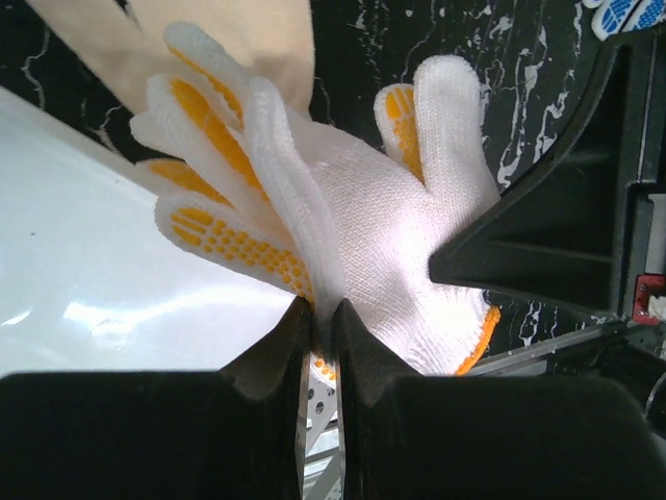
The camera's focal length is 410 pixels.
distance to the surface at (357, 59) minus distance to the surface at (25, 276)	2.0 inches
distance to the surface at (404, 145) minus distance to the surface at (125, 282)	-1.5 inches
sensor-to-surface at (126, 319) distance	9.2 inches
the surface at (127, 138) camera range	8.7 inches
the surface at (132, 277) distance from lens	9.1 inches
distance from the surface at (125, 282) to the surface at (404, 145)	6.6 inches
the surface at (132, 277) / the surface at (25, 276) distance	2.0 inches
